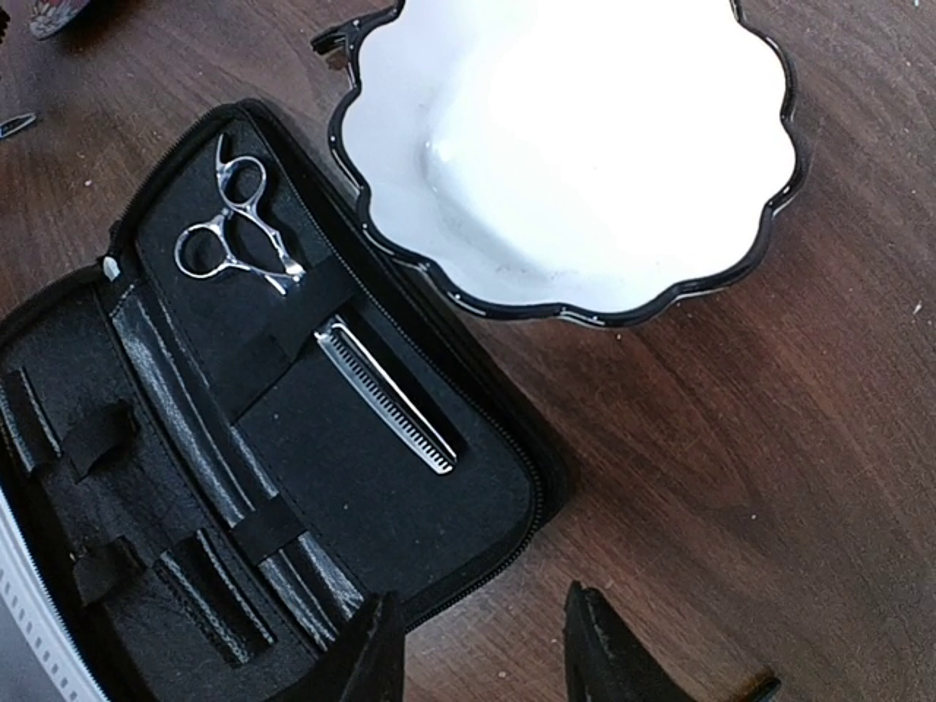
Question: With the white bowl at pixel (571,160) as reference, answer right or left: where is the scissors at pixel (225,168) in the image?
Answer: left

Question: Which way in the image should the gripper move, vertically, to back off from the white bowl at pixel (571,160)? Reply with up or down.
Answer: down

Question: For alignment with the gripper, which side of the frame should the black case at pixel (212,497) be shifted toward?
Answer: right

